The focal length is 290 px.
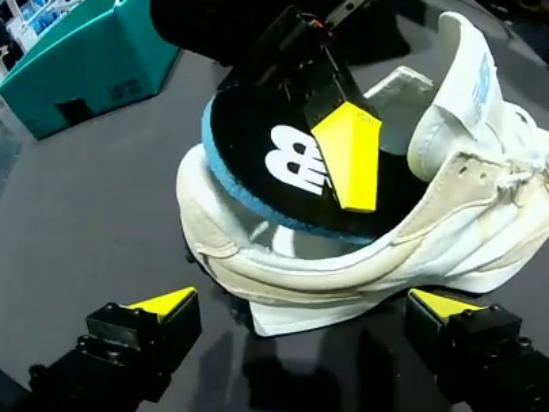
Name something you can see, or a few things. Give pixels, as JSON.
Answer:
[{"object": "shoe", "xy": [461, 220]}]

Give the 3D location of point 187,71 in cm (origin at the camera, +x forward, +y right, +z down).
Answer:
(36.8, -13.0, -19.0)

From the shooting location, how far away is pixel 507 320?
0.059m

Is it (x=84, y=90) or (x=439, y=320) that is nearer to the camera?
(x=439, y=320)

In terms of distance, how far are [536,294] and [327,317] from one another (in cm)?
16.5

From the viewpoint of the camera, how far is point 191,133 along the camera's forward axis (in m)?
0.294

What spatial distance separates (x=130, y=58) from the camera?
298mm

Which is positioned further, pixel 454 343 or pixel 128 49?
pixel 128 49

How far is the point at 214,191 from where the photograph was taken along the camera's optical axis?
11.2cm

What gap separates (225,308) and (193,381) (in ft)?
0.205

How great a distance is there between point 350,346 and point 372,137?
135 mm

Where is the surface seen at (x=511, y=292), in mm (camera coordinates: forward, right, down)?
(150, 170, 68)

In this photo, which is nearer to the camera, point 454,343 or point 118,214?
point 454,343

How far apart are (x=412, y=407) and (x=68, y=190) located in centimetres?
41.5

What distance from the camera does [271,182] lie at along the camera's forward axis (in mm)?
94

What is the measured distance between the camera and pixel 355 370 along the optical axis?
157 mm

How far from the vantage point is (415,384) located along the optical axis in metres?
0.143

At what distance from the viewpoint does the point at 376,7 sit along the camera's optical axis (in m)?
0.389
